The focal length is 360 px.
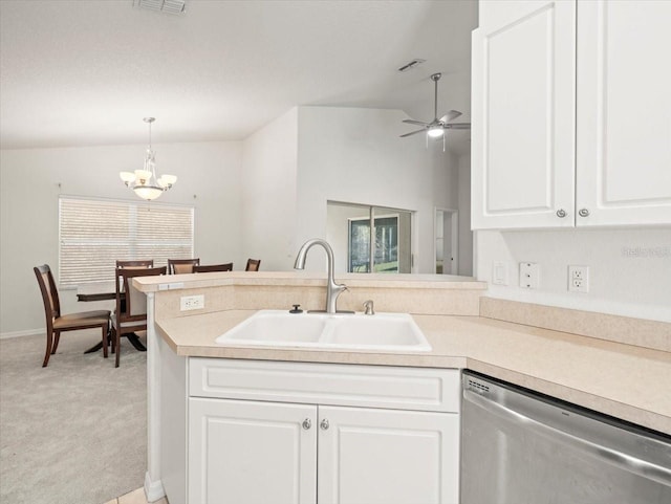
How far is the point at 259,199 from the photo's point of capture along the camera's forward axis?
5.82 meters

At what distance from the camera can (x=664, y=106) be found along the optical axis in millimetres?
1032

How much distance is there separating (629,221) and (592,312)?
480 millimetres

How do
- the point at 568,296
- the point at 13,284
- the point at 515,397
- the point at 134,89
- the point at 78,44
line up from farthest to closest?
the point at 13,284 > the point at 134,89 > the point at 78,44 > the point at 568,296 > the point at 515,397

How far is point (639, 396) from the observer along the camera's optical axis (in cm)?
87

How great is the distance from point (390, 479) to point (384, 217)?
195 inches

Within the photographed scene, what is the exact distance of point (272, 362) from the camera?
1248 mm

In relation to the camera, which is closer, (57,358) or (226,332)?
(226,332)

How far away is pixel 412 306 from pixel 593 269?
0.78 metres

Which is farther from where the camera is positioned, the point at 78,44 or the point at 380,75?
the point at 380,75

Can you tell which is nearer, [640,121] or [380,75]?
[640,121]

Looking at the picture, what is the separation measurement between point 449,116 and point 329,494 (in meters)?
3.81

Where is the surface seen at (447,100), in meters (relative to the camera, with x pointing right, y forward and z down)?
(1.59, 5.17, -2.17)

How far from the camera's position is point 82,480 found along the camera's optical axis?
1.85 metres

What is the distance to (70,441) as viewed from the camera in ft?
7.22

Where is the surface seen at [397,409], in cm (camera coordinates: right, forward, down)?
(20, 118, 51)

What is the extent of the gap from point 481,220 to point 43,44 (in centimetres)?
314

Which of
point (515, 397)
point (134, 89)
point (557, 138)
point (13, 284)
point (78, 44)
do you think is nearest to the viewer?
point (515, 397)

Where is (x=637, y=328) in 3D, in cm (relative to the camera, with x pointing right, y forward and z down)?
(109, 130, 27)

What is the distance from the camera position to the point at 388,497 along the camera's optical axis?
3.93 feet

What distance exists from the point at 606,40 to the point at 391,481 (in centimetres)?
156

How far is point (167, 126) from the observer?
4855 millimetres

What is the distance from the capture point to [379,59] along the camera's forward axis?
3621mm
